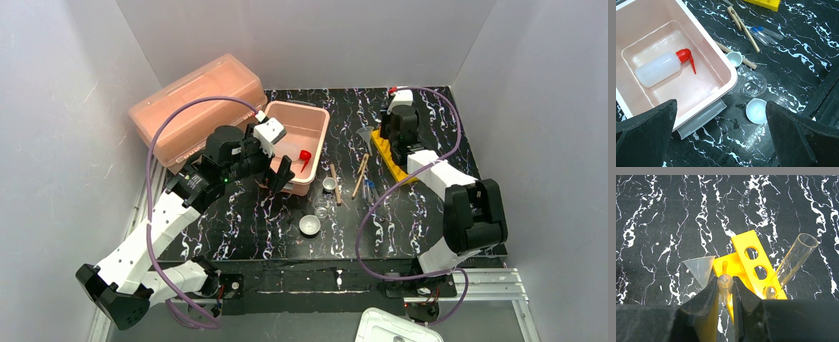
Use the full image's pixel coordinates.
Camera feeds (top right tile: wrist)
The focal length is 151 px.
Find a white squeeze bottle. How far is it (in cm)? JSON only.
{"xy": [656, 68], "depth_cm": 38.4}
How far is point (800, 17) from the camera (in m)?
0.487
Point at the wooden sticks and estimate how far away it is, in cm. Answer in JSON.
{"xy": [745, 29], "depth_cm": 46.0}
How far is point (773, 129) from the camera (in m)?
0.127
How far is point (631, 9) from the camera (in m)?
0.334
